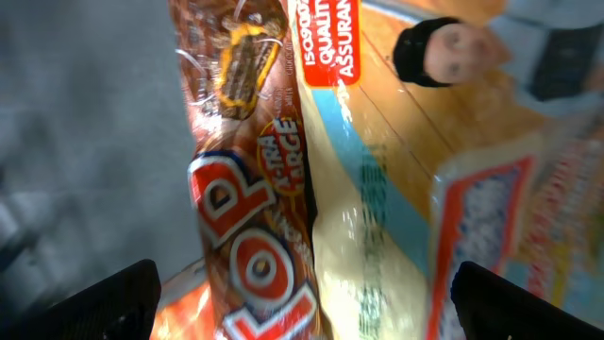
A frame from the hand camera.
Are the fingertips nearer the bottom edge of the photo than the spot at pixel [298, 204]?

Yes.

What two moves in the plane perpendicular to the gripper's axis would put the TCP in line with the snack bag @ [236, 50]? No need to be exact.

You'd go 2 cm left and 6 cm up.

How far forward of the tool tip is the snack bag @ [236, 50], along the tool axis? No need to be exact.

About 3 cm, forward only.

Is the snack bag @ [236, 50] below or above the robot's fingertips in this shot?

In the shot, the snack bag @ [236, 50] is above the robot's fingertips.

